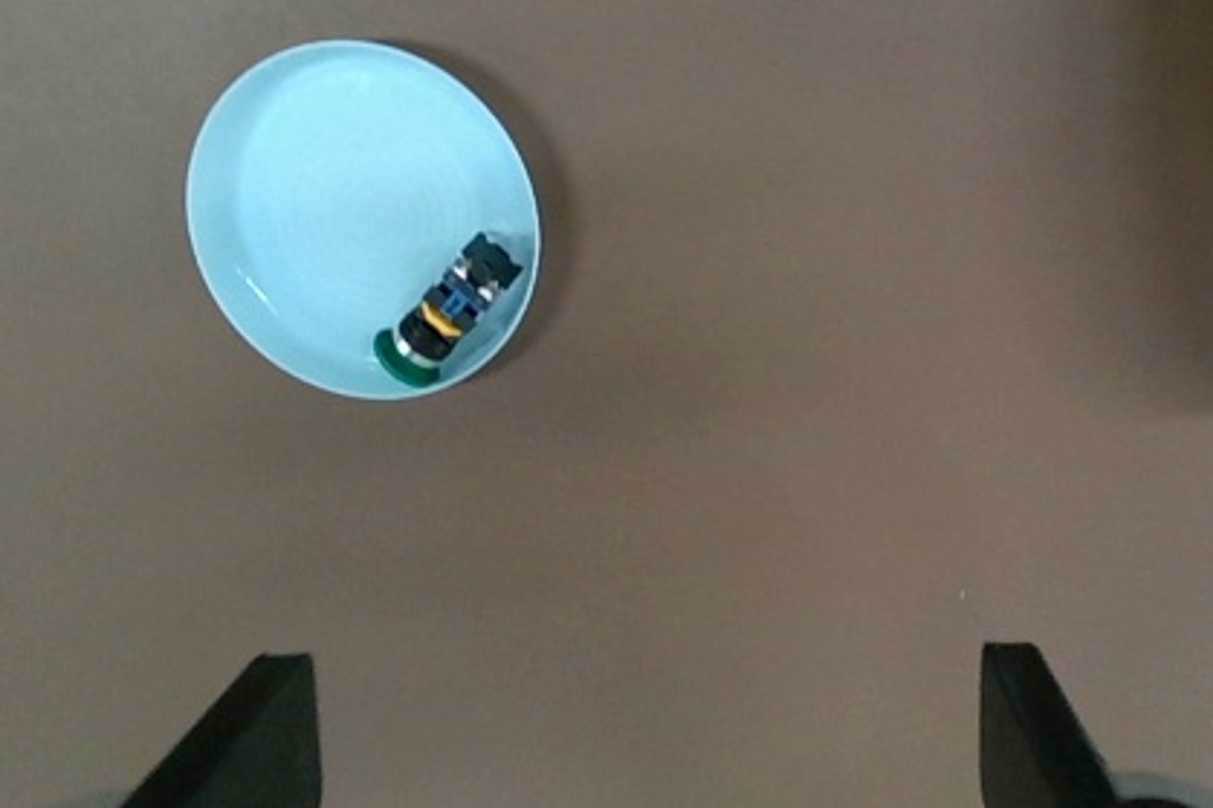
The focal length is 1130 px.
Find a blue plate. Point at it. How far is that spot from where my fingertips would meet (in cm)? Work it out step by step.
Where the fingertips would meet: pixel (656, 668), depth ≈ 16.4 cm
Blue plate: pixel (348, 166), depth ≈ 57.0 cm
Ahead = object depth − fingertip depth = 57.0 − 16.4 = 40.6 cm
Right of the fingertips ≈ -18.2 cm
Down from the fingertips ≈ -10.2 cm
Total distance = √(ahead² + right² + down²) = √(40.6² + (-18.2)² + (-10.2)²) = 45.6 cm
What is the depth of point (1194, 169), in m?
0.525
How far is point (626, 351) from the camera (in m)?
0.581
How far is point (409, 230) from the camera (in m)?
0.575
